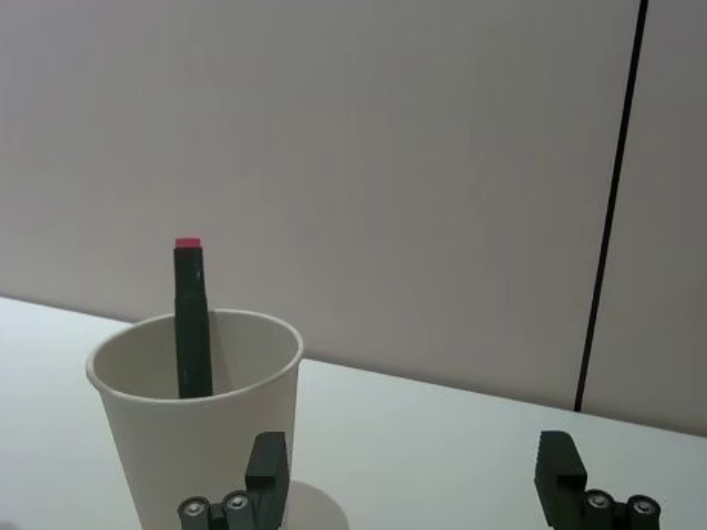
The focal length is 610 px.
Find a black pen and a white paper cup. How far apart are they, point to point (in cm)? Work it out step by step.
Black pen: at (192, 344), depth ≈ 27.6 cm
White paper cup: at (182, 449), depth ≈ 22.4 cm
Difference in the image plane ≈ 3.9 cm
Depth difference = 27.6 - 22.4 = 5.2 cm
Total distance = √(difference in the image plane² + depth difference²) = √(3.9² + 5.2²) = 6.5 cm
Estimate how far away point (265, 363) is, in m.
0.291
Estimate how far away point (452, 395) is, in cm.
45.4
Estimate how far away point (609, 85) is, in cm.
34.8
